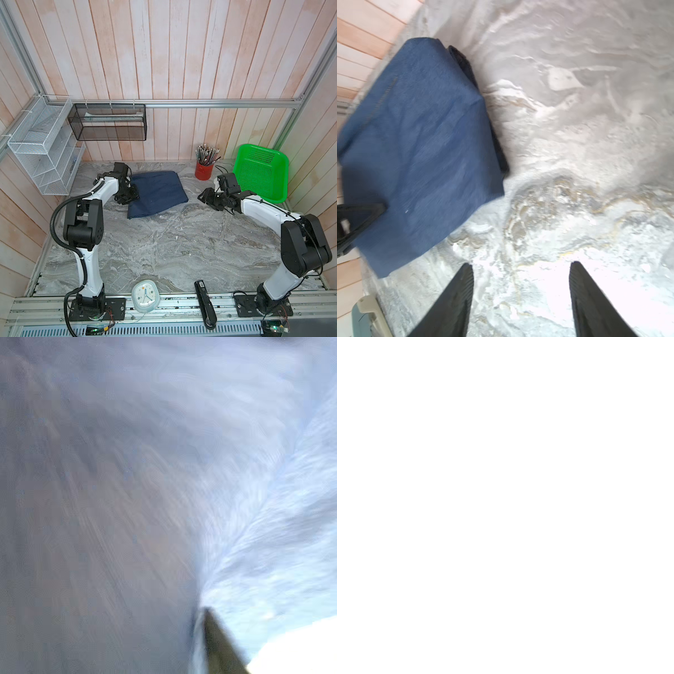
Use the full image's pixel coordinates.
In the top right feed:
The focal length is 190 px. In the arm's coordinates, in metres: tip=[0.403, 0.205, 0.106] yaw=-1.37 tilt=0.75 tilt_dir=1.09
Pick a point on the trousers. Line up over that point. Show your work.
Trousers: at (421, 151)
Where the gripper would land: (583, 225)
Gap right in the picture ≈ -0.199 m
Gap up in the picture ≈ 0.065 m
Picture right, in the arm's axes = (cos(yaw), sin(yaw)) = (cos(-1.37), sin(-1.37)) = (0.199, -0.980)
Picture up, in the arm's axes = (-sin(yaw), cos(yaw)) = (0.980, 0.199)
Move = gap right × picture right + gap up × picture up = -0.199 × (0.199, -0.980) + 0.065 × (0.980, 0.199) = (0.024, 0.208) m
New position = tip + move = (0.403, 0.205) + (0.024, 0.208) = (0.427, 0.413) m
Length of the move = √(0.024² + 0.208²) = 0.209 m
Lined up to begin with (within 0.02 m)? 0.209 ≥ 0.02, so no
